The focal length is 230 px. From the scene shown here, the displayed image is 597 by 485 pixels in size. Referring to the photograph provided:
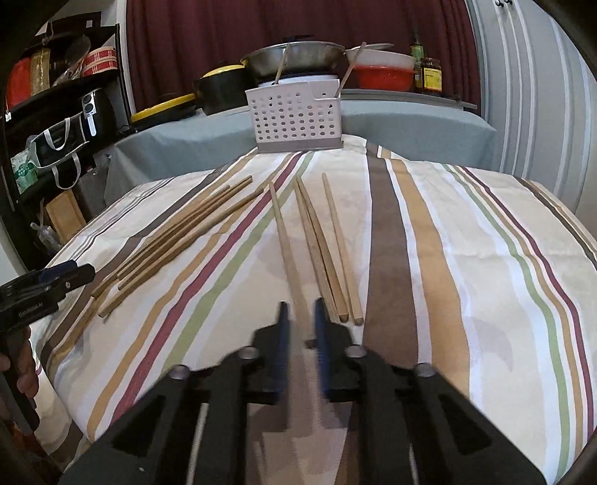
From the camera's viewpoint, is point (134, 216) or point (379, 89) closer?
point (134, 216)

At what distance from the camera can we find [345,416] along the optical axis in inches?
3.31

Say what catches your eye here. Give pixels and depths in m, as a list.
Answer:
- red bowl (384,75): 0.456 m
- white perforated holder (298,115): 0.385 m

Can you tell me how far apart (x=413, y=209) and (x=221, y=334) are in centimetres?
21.0

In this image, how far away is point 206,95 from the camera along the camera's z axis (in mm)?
598

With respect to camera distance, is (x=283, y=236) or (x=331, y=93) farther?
(x=331, y=93)

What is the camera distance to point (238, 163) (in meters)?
0.414

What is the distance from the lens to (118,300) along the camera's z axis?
153 mm

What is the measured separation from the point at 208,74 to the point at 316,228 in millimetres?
754

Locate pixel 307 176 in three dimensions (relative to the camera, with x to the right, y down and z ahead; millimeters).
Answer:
(8, -109, 317)

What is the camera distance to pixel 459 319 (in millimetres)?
111

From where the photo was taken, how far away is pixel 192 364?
11.0cm

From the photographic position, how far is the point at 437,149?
0.445m

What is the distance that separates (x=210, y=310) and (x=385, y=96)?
637 mm

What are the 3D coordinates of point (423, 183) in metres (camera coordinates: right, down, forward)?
(0.164, -0.092, 0.265)

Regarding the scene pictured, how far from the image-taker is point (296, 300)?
143 mm

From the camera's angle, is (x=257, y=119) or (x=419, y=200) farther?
(x=257, y=119)

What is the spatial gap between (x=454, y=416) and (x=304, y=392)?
0.238ft
